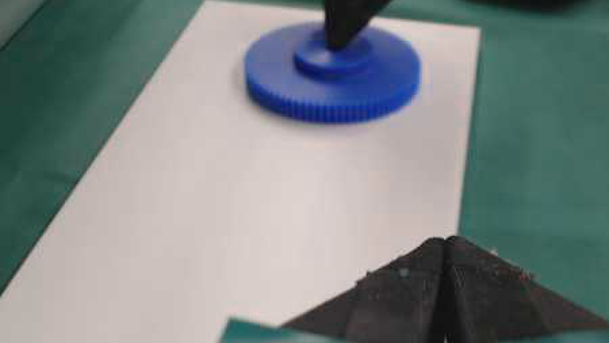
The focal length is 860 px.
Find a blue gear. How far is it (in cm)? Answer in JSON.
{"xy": [302, 80], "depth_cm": 58.4}
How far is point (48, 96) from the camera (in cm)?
57.9
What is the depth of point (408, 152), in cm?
54.8
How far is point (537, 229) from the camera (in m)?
0.497
